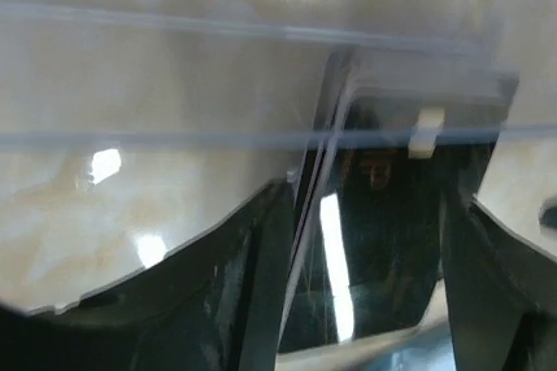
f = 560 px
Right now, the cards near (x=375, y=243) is 0.020 m from the gripper tips.
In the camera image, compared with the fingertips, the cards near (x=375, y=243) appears lower.
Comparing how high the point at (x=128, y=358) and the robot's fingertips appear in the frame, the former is lower.
